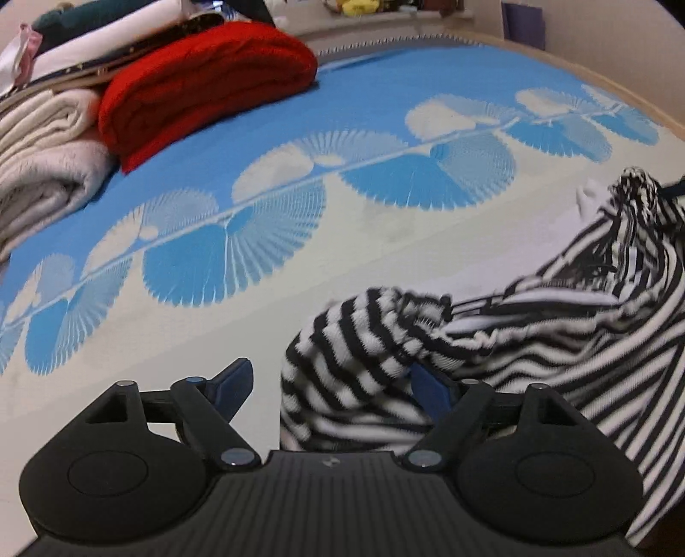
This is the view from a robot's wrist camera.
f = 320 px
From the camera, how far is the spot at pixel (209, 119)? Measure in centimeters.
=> 66.9
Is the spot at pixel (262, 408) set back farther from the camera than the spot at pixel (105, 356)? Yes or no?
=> No
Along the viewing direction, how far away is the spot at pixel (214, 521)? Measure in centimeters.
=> 4.0
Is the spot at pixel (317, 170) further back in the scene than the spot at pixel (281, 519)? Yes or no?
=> Yes
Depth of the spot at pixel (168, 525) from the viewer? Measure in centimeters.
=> 3.7
